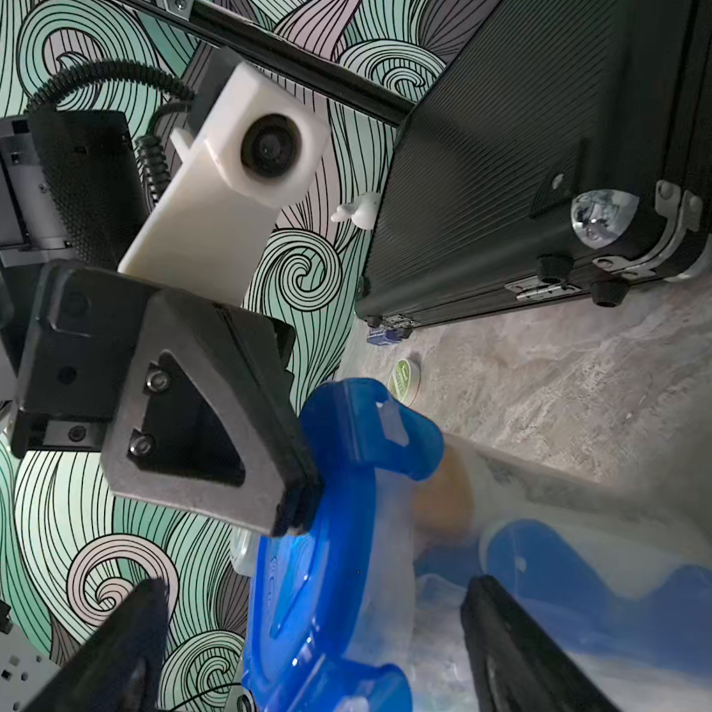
distance left right from fingers to the blue lid located at (364, 432) in millimetres?
14 mm right
Aligning with the black case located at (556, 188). Lateral correction? Vertical correction?
(a) 108 mm right / 65 mm down (b) 108 mm left / 65 mm up (c) 108 mm right / 65 mm up (d) 108 mm left / 65 mm down
(c) 108 mm right / 65 mm up
Would moving the gripper 240 mm in its pointing direction leave it still before the black case?
(a) Yes (b) No
(b) No
Looking at this wrist-camera photo, should the end effector go up or down to be pointed right at the blue lid located at (364, 432)?
(a) down (b) up
(b) up
